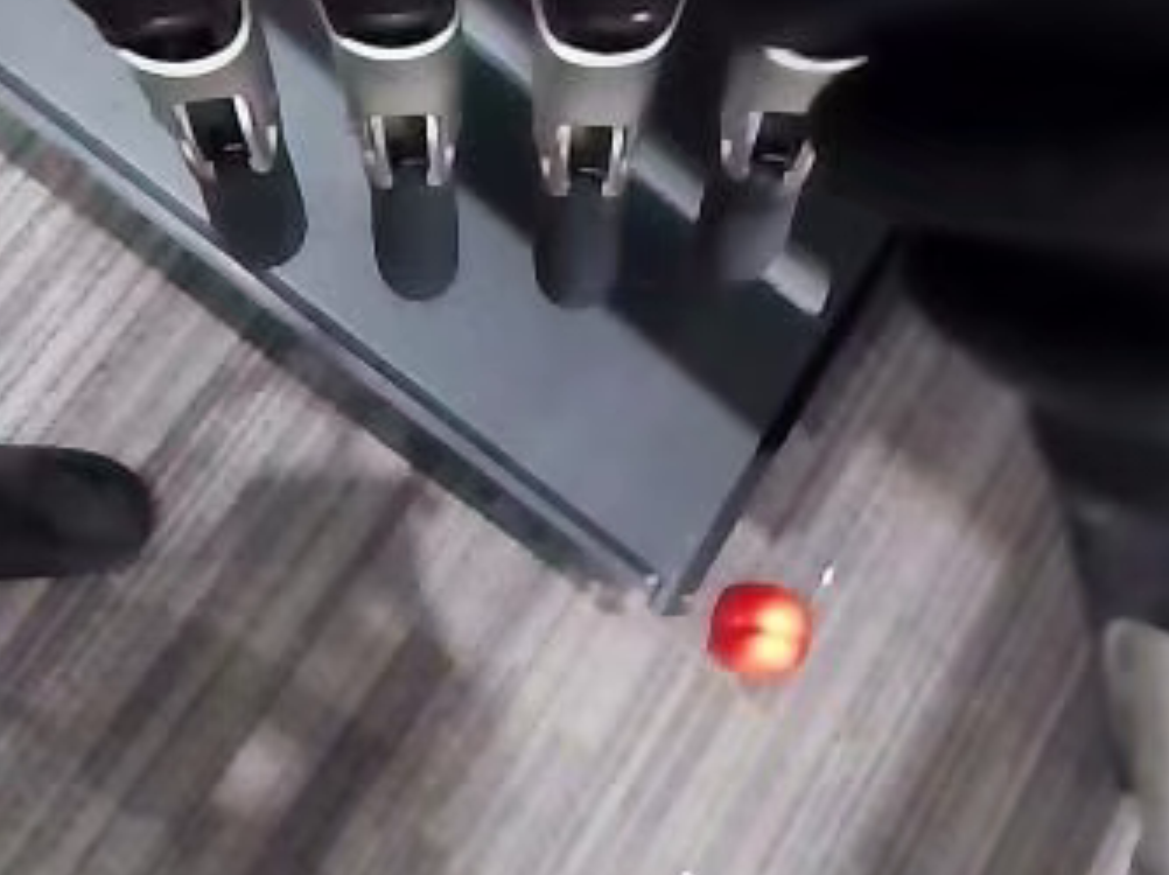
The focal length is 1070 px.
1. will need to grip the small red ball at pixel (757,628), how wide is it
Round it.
Just about 6 cm.
